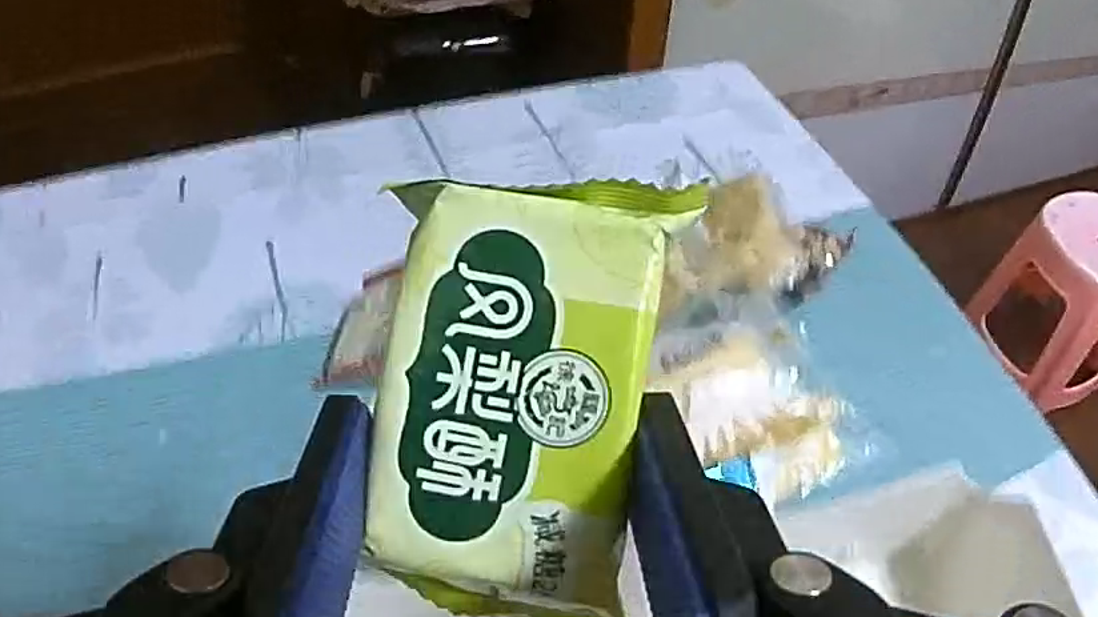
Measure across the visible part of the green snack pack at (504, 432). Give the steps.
Physical size: about 6.2 cm
Opposite edges: (471, 607), (550, 192)
Size in the image = sqrt((550 - 471)^2 + (607 - 192)^2) = 422 px
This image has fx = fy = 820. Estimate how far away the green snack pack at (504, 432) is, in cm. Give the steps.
Distance = focal length * physical size / size in the image = 820 * 6.2 / 422 = 12.0 cm
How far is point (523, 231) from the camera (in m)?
0.120
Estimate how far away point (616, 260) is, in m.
0.118
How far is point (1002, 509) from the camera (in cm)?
29.6
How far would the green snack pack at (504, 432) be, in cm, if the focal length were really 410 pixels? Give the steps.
Distance = focal length * physical size / size in the image = 410 * 6.2 / 422 = 6.0 cm
